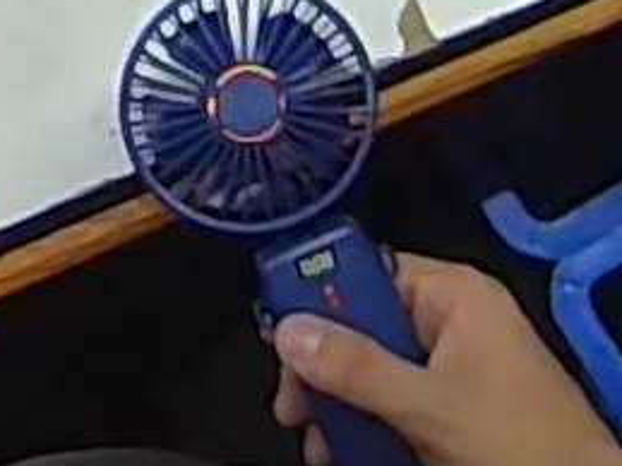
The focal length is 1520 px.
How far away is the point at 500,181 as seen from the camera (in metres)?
0.793

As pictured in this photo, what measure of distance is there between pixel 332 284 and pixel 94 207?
11.1 centimetres

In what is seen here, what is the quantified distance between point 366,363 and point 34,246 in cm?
15.2

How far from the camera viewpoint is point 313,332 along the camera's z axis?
0.522m

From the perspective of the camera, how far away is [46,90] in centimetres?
58.9

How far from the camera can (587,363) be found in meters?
0.783

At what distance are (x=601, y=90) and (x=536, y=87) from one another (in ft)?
0.116

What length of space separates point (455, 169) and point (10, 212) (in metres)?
0.289

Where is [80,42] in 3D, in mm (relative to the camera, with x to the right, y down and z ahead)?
(-90, -75, 591)

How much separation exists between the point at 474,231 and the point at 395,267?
253 mm

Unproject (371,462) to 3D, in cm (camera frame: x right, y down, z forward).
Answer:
(2.1, 8.2, 55.3)

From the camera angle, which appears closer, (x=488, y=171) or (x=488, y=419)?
(x=488, y=419)

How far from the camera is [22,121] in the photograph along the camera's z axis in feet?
1.923

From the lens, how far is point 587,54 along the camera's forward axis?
31.27 inches

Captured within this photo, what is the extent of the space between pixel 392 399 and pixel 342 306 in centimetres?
4.0

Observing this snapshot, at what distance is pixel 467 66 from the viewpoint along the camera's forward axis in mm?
599

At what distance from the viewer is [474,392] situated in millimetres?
519

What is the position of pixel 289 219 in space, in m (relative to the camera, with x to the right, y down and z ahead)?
(-0.007, -0.005, 0.525)

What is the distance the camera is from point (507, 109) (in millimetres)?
790
